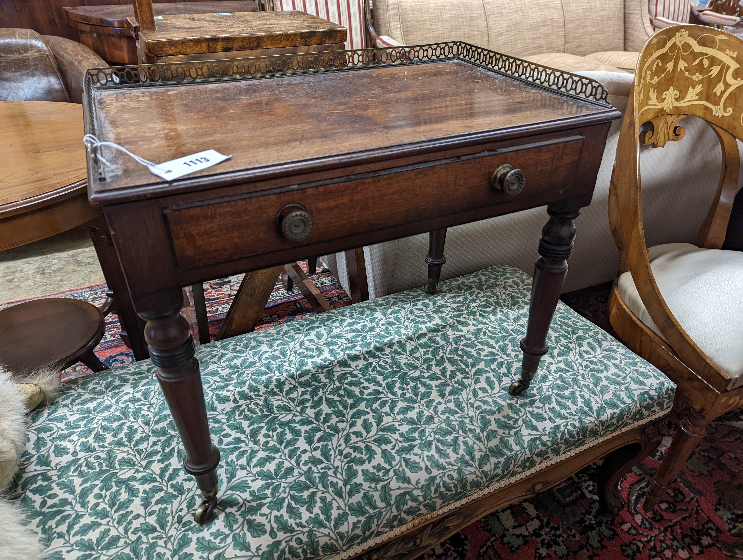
**Question:** distance camera the table top at [319, 117]
(in m)
**Answer:** Seen from the camera, the table top at [319, 117] lies at a depth of 0.794 metres.

**Question:** Judging from the image, how far is the table top at [319, 117] from the turned table leg at [183, 397]? (in m)
**Answer:** A string stretched from the table top at [319, 117] to the turned table leg at [183, 397] would measure 0.375 metres.

**Question:** Can you estimate how long the turned table leg at [183, 397] is? (in m)
**Answer:** Tip to tip, the turned table leg at [183, 397] measures about 0.245 metres.

**Question:** Need to know how long the table top at [319, 117] is before moving on. (in m)
**Answer:** The actual length of the table top at [319, 117] is close to 0.645 metres.

